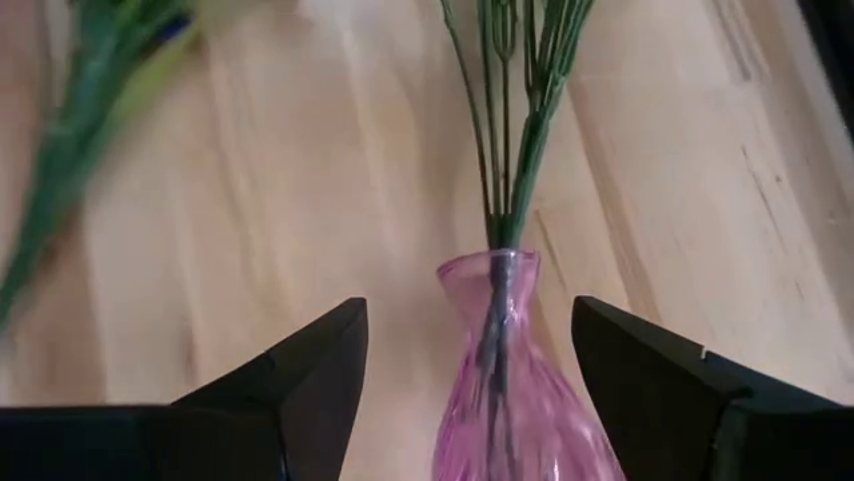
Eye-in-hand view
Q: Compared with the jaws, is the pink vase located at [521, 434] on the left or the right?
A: right
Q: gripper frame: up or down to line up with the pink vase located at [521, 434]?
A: down
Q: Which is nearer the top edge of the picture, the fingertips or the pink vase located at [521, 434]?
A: the fingertips
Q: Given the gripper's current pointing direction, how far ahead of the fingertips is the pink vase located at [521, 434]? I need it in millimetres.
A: 19
